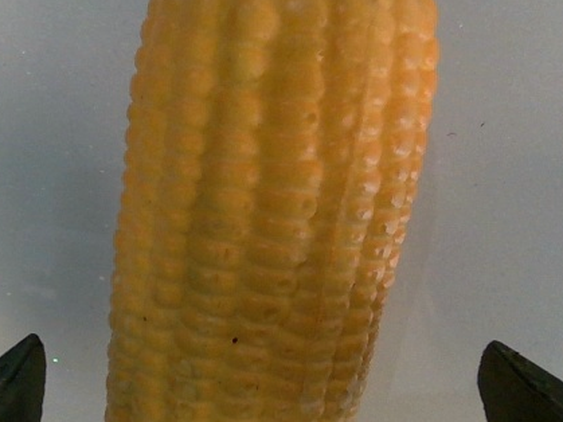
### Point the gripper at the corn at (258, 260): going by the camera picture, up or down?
To line up on the corn at (258, 260), the camera view shows the gripper should go up.

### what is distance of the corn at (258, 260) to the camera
Along the camera's viewing axis, the corn at (258, 260) is 0.079 m out.

